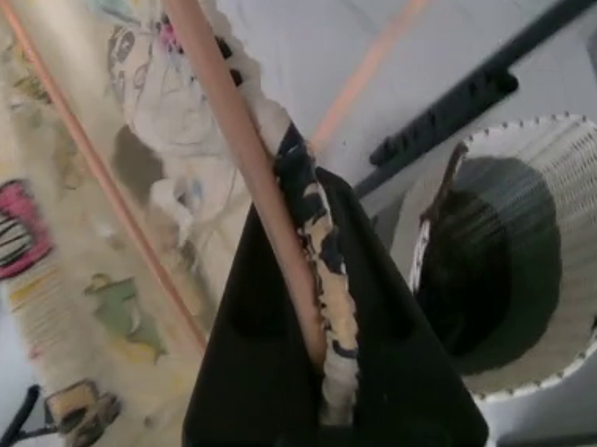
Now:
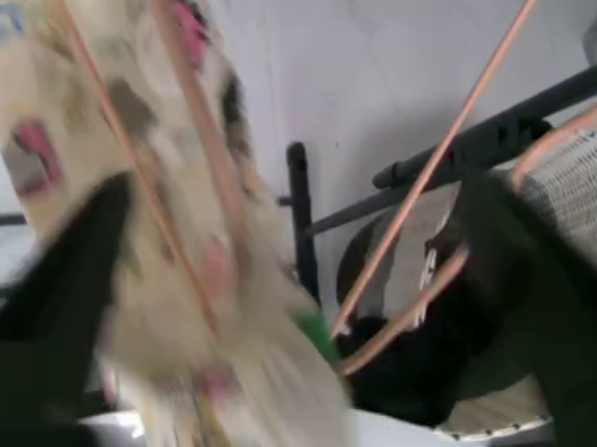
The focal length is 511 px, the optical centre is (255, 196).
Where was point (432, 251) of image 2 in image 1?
[426, 223]
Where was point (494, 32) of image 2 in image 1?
[497, 38]
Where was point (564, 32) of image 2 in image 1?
[568, 39]
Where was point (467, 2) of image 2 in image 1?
[471, 11]
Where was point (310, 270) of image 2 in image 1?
hidden
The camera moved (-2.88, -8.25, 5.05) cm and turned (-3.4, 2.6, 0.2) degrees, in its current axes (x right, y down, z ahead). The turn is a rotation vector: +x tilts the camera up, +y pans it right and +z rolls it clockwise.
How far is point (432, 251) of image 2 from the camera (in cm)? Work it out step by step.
Match in image 1: (426, 223)
Lens distortion: small
Without the rotation = (426, 223) rotated by (3.4, -2.6, -0.2) degrees = (400, 192)
Parallax in y = 192 − 251 = -59 px
Pixels from centre = 192 − 196 = -4 px
Depth = (focal length × move down − pixels from centre × move ahead) / parallax = (511 × (-8.25) − (-4) × 5.05) / (-59) = (-4215.75 − (-20.2)) / (-59) = -4195.55 / (-59) = 71.1 cm
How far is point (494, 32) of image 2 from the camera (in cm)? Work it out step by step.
Match in image 1: (497, 38)
Lens distortion: small
Without the rotation = (497, 38) rotated by (3.4, -2.6, -0.2) degrees = (473, 7)
Parallax in y = 7 − 32 = -25 px
Pixels from centre = 7 − 196 = -189 px
Depth = (focal length × move down − pixels from centre × move ahead) / parallax = (511 × (-8.25) − (-189) × 5.05) / (-25) = (-4215.75 − (-954.45)) / (-25) = -3261.3 / (-25) = 130.5 cm
